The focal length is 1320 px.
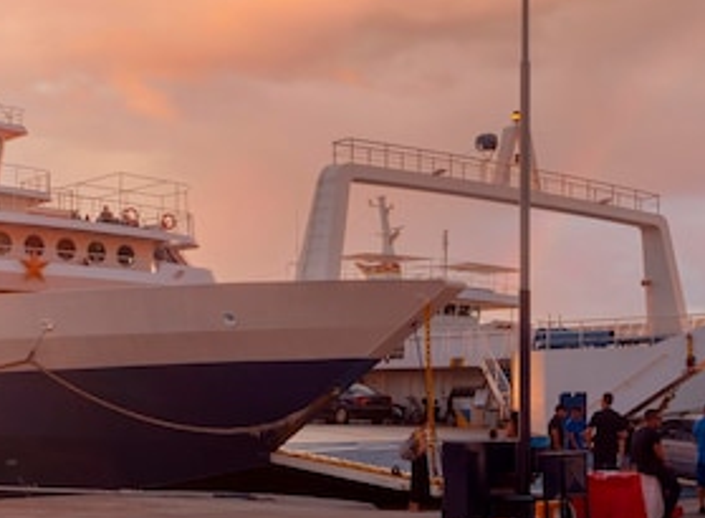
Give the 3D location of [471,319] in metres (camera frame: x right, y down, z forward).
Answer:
(5.70, 2.93, 63.89)

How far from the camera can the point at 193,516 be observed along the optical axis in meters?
17.2

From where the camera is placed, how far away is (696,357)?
42313 mm

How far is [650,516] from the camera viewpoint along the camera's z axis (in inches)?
630

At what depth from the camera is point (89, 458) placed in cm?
2197

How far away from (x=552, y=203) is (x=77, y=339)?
768 inches

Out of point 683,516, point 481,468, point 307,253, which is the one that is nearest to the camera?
point 481,468

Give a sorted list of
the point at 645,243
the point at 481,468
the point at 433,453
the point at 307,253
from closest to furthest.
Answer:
the point at 481,468 → the point at 433,453 → the point at 307,253 → the point at 645,243

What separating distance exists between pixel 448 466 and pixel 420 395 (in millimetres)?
52880

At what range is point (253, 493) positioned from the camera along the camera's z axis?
72.1 feet

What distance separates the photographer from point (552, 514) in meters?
15.3

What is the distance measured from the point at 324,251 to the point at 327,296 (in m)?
7.16

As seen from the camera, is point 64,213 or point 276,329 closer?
point 276,329

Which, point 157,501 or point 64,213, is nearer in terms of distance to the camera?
point 157,501

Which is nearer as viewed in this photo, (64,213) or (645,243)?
(64,213)

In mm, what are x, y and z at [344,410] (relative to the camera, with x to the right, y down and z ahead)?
(-381, 7422, 64639)

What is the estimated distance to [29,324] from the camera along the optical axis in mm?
21560

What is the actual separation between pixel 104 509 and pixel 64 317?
4.15m

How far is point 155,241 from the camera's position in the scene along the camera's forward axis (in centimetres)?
3118

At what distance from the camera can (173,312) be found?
67.8 ft

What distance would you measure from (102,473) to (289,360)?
155 inches

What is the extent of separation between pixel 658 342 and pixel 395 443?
32.9 feet

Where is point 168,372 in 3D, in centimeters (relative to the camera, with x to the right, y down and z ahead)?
(-292, 180, 2084)
